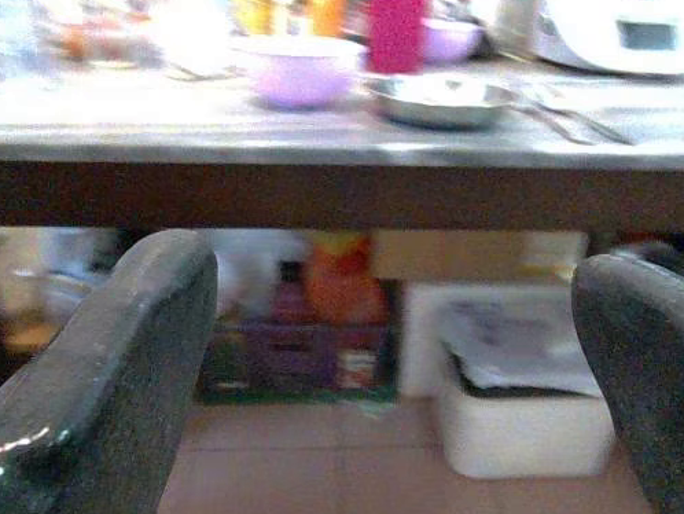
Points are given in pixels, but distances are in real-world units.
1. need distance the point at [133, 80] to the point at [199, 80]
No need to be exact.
9 centimeters.
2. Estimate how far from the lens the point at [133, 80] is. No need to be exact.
76 centimeters.
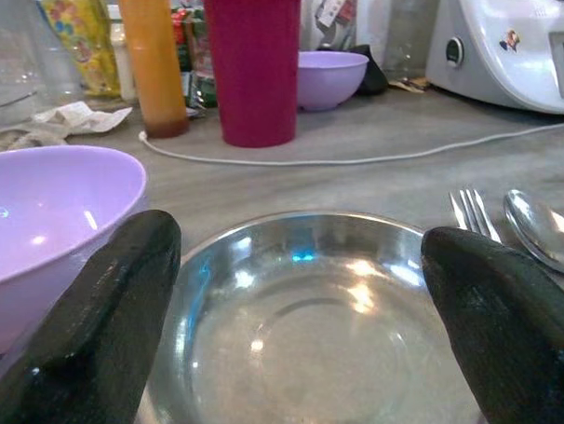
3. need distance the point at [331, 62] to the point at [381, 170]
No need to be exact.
27 centimeters.
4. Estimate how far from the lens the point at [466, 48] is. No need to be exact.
48 centimeters.
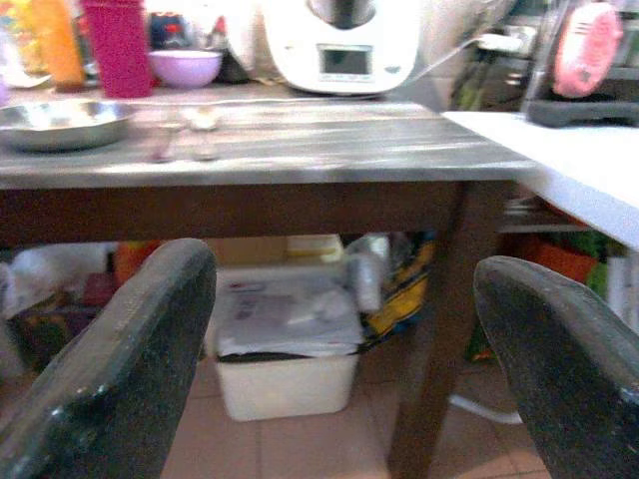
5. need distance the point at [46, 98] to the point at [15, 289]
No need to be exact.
50 centimeters.
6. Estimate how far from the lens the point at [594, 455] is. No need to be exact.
6 centimeters.
